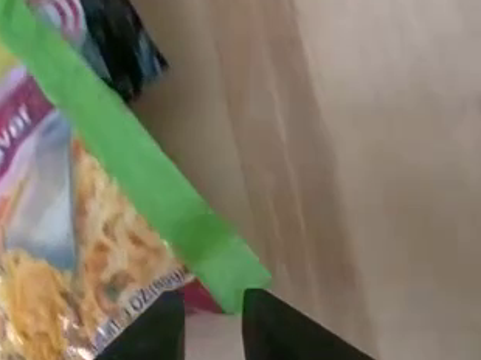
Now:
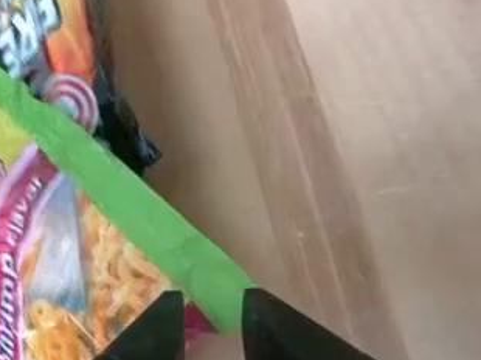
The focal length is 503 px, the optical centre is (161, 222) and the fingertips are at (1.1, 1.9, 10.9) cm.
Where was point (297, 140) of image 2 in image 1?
[274, 79]
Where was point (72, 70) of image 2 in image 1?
out of view
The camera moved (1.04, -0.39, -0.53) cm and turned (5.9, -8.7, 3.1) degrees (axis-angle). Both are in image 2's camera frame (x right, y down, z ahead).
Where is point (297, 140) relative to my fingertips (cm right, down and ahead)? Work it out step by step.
Match in image 1: (274, 79)
Lens distortion: small
Corrected for the turn = (274, 79) rotated by (-5.9, 8.7, -3.1) degrees = (347, 120)
Disparity in x = 347 − 297 = 50 px
Pixels from centre = 347 − 161 = 186 px
Depth = (focal length × move right − pixels from centre × move ahead) ÷ disparity = (503 × 1.04 − 186 × (-0.53)) ÷ 50 = (523.12 − (-98.58)) ÷ 50 = 621.7 ÷ 50 = 12.4 cm
Right of the camera = (x − centre x) × depth ÷ focal length = (297 − 161) × 12.4 ÷ 503 = 3.4 cm
Down from the camera = (y − centre y) × depth ÷ focal length = (140 − 222) × 12.4 ÷ 503 = -2.0 cm
From the fingertips = (right, down, depth) − fingertips = (3.4, -2.0, 12.4) − (1.1, 1.9, 10.9) = (2.3, -3.9, 1.5) cm
Between the fingers? no
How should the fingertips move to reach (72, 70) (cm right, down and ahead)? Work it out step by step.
Match in image 1: out of view, so can't triangulate
Depth by eye ≈ 13.1 cm
Right of the camera = (x − centre x) × depth ÷ focal length = (72 − 161) × 13.1 ÷ 503 = -2.3 cm
Down from the camera = (y − centre y) × depth ÷ focal length = (70 − 222) × 13.1 ÷ 503 = -4.0 cm
From the fingertips = (right, down, depth) − fingertips = (-2.3, -4.0, 13.1) − (1.1, 1.9, 10.9) = (-3.4, -5.9, 2.2) cm
Between the fingers? no
